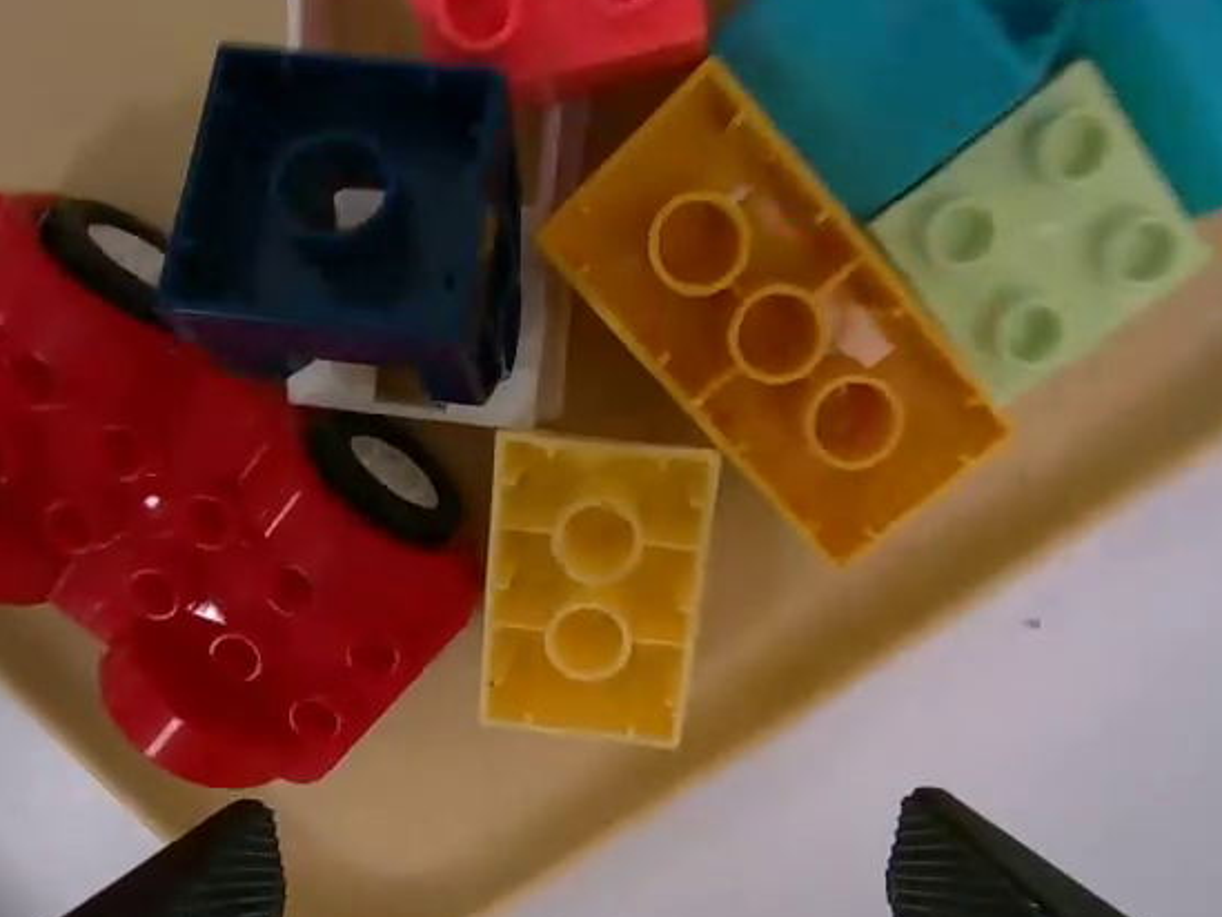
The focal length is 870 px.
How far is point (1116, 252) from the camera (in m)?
0.11
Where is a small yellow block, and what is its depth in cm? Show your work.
Pixel: (597, 586)
Opposite edges: (573, 733), (610, 442)
Size in the image = √((610 − 573)² + (733 − 442)²) = 293 px
Real size ≈ 4.6 cm
Depth = focal length × real size ÷ size in the image = 870 × 4.6 ÷ 293 = 13.7 cm
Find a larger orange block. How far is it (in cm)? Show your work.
Pixel: (786, 279)
Opposite edges: (621, 148), (927, 498)
Size in the image = √((927 − 621)² + (498 − 148)²) = 465 px
Real size ≈ 6.3 cm
Depth = focal length × real size ÷ size in the image = 870 × 6.3 ÷ 465 = 11.8 cm
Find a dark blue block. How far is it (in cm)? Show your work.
Pixel: (252, 319)
Opposite edges: (333, 360), (362, 59)
Size in the image = √((362 − 333)² + (360 − 59)²) = 302 px
Real size ≈ 3.3 cm
Depth = focal length × real size ÷ size in the image = 870 × 3.3 ÷ 302 = 9.5 cm
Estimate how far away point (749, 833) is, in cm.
16.9
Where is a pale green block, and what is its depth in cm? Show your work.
Pixel: (1067, 201)
Opposite edges: (976, 142), (1111, 329)
Size in the image = √((1111 − 976)² + (329 − 142)²) = 231 px
Real size ≈ 3.0 cm
Depth = focal length × real size ÷ size in the image = 870 × 3.0 ÷ 231 = 11.3 cm
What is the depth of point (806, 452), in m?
0.12
